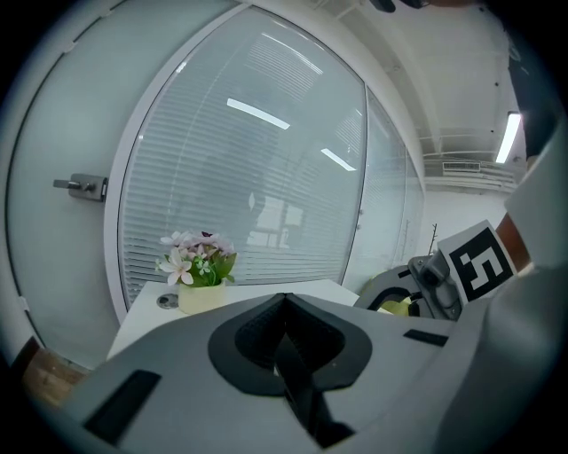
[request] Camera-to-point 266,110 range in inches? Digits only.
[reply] 16
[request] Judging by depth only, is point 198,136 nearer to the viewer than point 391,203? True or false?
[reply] true
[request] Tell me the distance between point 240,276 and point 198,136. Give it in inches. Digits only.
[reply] 20
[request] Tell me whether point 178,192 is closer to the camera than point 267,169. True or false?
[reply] true
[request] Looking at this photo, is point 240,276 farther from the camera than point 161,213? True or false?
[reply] true
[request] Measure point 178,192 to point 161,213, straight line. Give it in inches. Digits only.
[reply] 3
